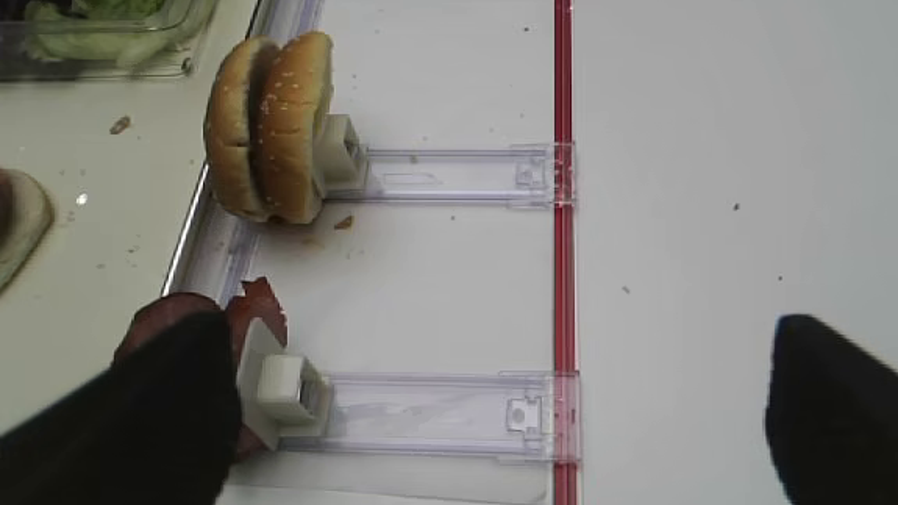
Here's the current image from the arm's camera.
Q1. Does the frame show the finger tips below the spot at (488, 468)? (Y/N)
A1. N

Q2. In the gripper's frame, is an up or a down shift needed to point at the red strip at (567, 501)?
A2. down

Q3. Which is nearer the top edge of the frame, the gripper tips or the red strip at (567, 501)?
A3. the gripper tips

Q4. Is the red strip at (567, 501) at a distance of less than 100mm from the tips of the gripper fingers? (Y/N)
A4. N

